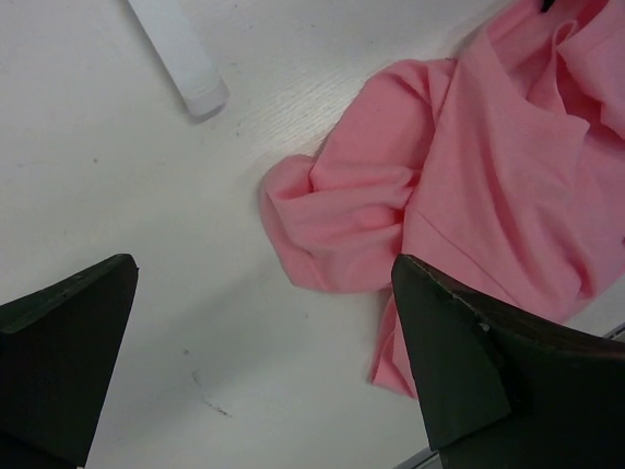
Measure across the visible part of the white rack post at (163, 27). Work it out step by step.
True span ≈ 2.9 cm
Edge pixels: (147, 36), (185, 16)
Span in the image = √((185 − 147)² + (36 − 16)²) = 43 px
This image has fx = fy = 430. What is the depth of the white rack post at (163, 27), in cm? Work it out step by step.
Distance = focal length × true span / span in the image = 430 × 2.9 / 43 = 29.0 cm
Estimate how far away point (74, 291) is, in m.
0.108
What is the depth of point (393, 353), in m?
0.300
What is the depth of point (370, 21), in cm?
31.4
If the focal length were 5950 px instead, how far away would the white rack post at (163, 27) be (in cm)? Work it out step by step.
Distance = focal length × true span / span in the image = 5950 × 2.9 / 43 = 401.3 cm
